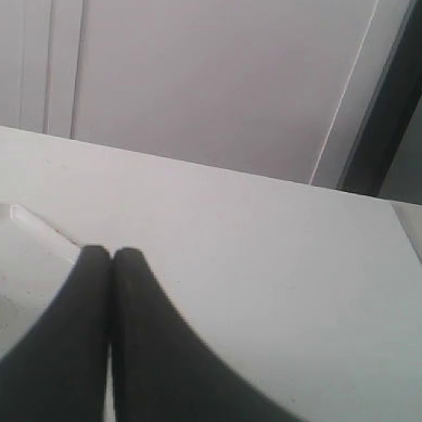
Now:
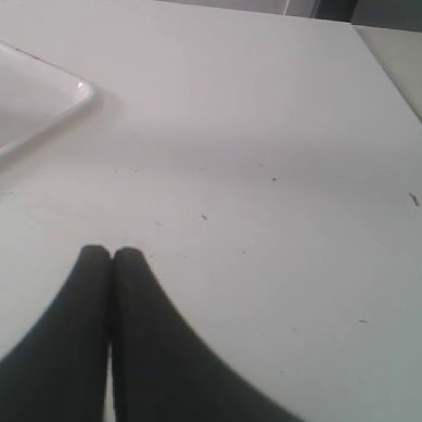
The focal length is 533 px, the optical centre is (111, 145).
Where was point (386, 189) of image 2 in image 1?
out of view
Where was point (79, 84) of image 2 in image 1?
hidden
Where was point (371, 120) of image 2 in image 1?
[409, 338]
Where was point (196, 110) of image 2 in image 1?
[229, 315]
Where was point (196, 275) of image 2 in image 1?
out of view
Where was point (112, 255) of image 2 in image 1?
on the gripper
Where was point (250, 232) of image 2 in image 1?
out of view
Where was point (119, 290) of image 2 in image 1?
on the gripper
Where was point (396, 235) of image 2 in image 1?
out of view
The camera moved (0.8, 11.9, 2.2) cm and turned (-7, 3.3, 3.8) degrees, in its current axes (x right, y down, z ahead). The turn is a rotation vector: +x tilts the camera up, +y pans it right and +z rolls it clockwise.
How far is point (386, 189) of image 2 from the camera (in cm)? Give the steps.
Same point in image 1: out of view, so can't triangulate
Estimated depth ≈ 41.9 cm
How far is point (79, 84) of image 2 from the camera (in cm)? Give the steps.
Same point in image 1: hidden, so can't triangulate
Estimated depth ≈ 48.7 cm
